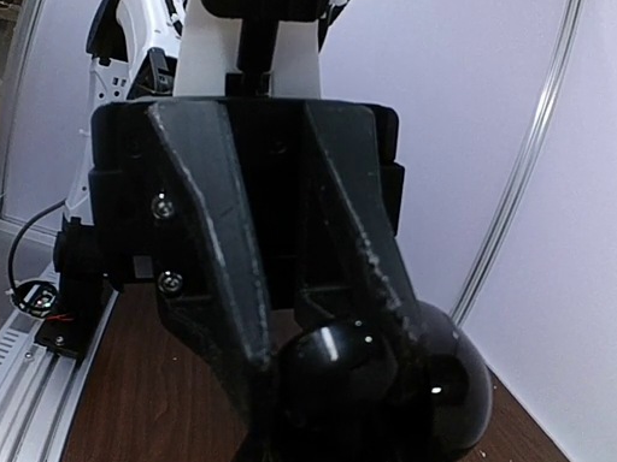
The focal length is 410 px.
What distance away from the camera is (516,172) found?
0.820 meters

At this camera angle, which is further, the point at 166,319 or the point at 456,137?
the point at 456,137

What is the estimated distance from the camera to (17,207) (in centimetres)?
63.3

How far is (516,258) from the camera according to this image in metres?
0.802

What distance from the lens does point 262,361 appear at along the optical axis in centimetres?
5.9

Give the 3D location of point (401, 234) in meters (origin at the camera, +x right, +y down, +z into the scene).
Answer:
(0.190, 0.007, 0.820)

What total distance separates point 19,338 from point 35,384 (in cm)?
8.1

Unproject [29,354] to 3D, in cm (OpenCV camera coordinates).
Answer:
(-33.0, 15.0, 39.2)

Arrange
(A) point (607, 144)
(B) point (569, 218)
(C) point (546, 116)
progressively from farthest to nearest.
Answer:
(C) point (546, 116)
(B) point (569, 218)
(A) point (607, 144)

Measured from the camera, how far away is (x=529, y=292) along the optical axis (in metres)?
0.740

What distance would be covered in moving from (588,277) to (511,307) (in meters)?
0.199

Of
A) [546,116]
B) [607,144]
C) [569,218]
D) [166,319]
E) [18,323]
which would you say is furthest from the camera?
[546,116]

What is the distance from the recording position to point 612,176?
593 millimetres

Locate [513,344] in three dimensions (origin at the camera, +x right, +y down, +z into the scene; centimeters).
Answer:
(41.8, 23.9, 74.4)

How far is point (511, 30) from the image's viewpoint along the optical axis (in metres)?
0.703

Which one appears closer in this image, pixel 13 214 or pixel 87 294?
pixel 87 294

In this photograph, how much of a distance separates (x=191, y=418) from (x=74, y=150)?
49.1cm

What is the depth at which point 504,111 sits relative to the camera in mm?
767

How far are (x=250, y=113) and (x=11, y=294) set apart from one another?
0.548 meters

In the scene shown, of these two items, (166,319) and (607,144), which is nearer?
(166,319)

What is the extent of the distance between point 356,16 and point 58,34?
521mm

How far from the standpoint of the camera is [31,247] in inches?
23.52

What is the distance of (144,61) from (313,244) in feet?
0.709
